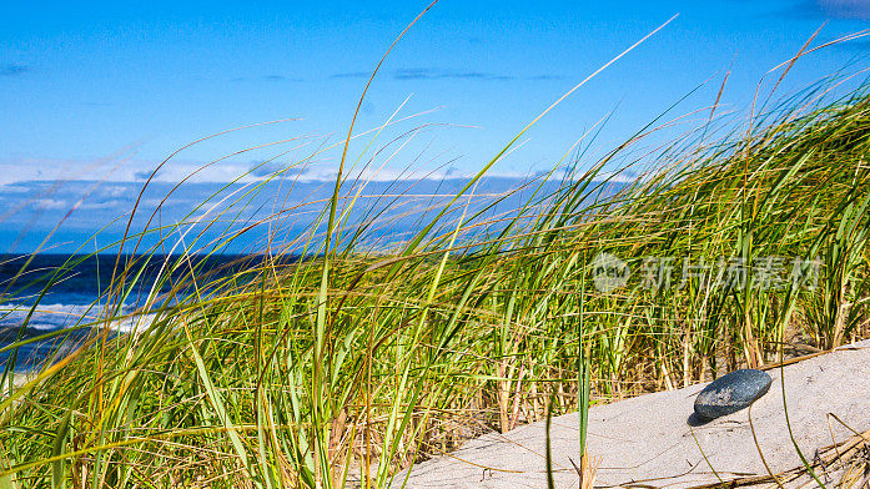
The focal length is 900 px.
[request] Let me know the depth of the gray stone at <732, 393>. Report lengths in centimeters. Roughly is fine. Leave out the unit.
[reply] 103
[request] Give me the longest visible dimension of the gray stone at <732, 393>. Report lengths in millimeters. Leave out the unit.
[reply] 95
